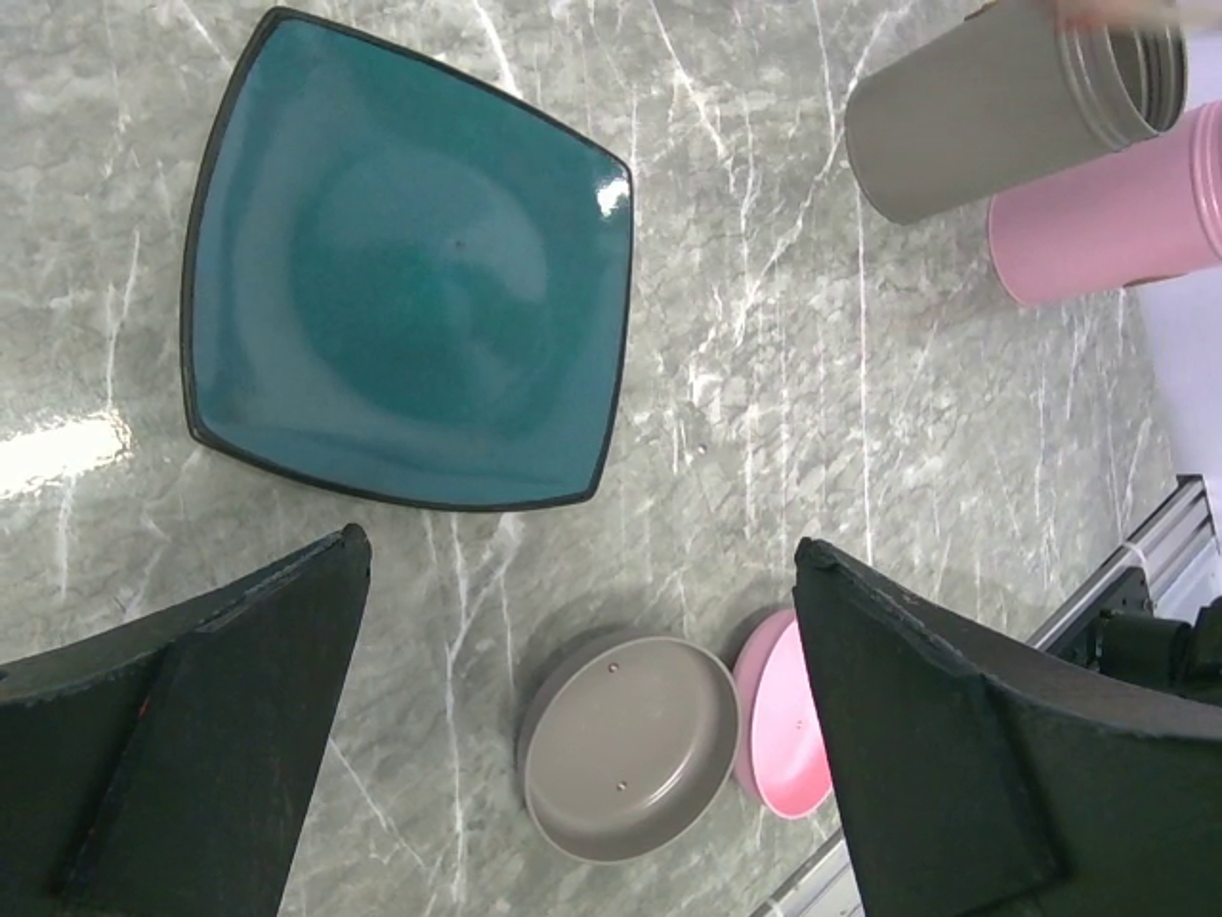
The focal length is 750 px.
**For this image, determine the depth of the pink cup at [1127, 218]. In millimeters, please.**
506 mm.

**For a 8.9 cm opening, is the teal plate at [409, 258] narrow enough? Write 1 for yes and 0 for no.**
0

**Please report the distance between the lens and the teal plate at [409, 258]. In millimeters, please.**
Looks like 312 mm.

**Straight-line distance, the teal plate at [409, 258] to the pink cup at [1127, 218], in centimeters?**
The distance is about 48.7 cm.

